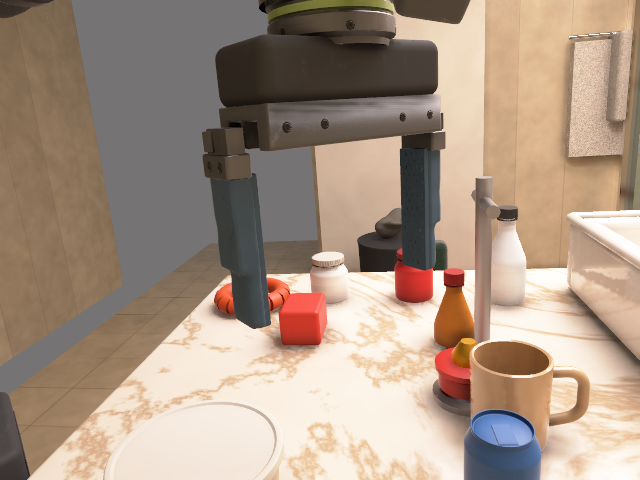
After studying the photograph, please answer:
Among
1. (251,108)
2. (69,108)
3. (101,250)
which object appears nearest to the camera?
(251,108)

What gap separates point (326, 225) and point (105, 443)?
296.5 cm

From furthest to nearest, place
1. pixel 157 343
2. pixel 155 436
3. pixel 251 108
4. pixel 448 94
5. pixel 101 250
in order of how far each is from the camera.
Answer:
pixel 101 250 → pixel 448 94 → pixel 157 343 → pixel 155 436 → pixel 251 108

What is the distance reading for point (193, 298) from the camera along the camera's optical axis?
11.631 ft

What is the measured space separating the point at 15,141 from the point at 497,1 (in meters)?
2.98

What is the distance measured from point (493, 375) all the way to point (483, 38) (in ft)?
9.90

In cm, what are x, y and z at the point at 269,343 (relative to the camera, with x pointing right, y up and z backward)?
(-7.6, -15.5, -73.8)

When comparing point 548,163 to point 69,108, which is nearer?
point 548,163

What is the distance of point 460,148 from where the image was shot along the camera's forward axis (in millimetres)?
3200

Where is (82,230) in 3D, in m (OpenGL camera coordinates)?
(-1.677, 0.067, -3.477)

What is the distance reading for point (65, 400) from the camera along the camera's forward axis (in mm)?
2336

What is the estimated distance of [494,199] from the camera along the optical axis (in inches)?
128.83

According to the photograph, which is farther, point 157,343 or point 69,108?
point 69,108

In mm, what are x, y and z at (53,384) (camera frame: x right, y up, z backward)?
(-1349, -731, -2492)

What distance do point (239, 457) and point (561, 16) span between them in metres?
3.32

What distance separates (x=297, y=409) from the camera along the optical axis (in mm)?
569

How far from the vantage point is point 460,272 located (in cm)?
67.0

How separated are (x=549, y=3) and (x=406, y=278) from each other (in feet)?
9.30

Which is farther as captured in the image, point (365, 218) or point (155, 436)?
point (365, 218)

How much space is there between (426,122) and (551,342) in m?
0.53

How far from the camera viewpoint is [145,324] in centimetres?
315.0

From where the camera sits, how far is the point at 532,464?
0.35 meters

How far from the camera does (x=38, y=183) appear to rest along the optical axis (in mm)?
3065
